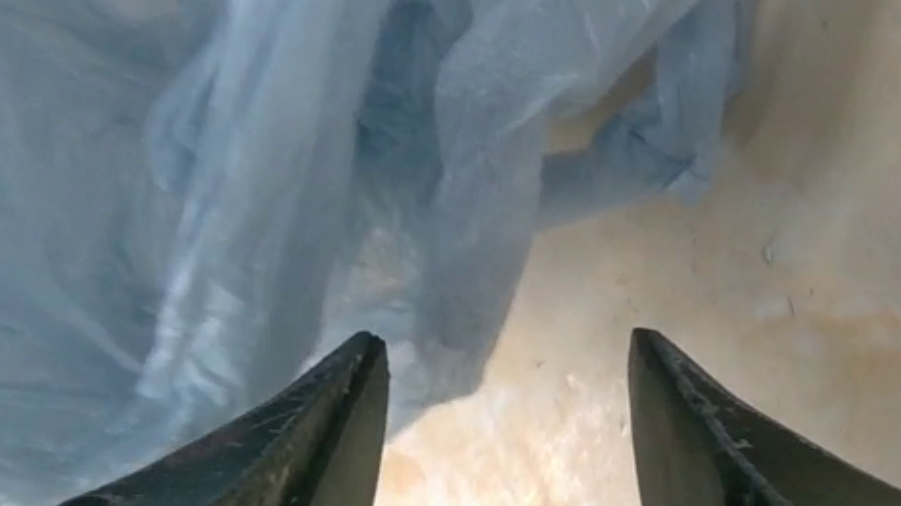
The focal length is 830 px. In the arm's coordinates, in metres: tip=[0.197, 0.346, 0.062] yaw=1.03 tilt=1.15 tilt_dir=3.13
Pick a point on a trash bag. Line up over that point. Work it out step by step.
Trash bag: at (282, 104)
Spot straight below the gripper: (682, 335)
Offset right in the image ≈ -0.013 m
Offset up in the image ≈ 0.041 m
Image right, in the arm's axes = (cos(yaw), sin(yaw)) = (cos(1.03), sin(1.03)) = (0.515, 0.857)
Image up, in the arm's axes = (-sin(yaw), cos(yaw)) = (-0.857, 0.515)
Move = offset right * image right + offset up * image up = -0.013 * (0.515, 0.857) + 0.041 * (-0.857, 0.515) = (-0.042, 0.010) m
Target = tip + move = (0.197, 0.346) + (-0.042, 0.010) = (0.155, 0.356) m
Length of the move = sqrt((-0.042)^2 + 0.010^2) = 0.043 m
Lined up before the move (within 0.02 m)? 0.043 >= 0.02, so no
